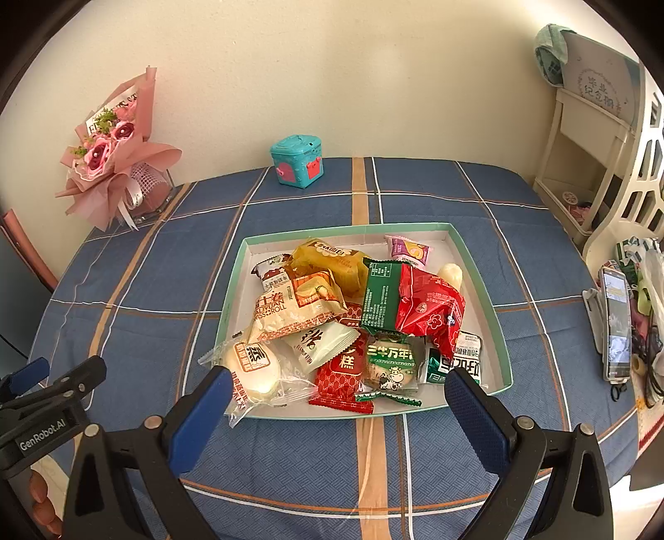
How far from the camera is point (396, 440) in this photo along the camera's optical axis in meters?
0.204

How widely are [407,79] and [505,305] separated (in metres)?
0.466

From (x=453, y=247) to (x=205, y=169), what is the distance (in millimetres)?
594

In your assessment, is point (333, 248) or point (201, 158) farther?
point (201, 158)

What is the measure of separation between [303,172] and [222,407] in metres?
0.438

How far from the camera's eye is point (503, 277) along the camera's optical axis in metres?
0.300

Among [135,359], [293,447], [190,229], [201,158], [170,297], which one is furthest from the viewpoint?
[201,158]

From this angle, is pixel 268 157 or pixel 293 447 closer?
pixel 293 447

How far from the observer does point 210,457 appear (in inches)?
7.76

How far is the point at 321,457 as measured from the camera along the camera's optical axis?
7.85 inches

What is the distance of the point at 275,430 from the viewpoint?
8.55 inches

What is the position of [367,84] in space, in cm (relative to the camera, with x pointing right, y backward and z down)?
(6.4, -38.6, -42.1)

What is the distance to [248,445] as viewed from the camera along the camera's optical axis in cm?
20.7

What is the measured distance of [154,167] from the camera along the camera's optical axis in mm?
350

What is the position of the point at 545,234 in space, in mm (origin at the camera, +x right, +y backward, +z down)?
(391, -347, -108)

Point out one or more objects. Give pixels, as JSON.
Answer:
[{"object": "clear-wrapped white bun", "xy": [253, 374]}]

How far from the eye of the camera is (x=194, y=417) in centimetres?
6.9

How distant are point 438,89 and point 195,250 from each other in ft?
1.890
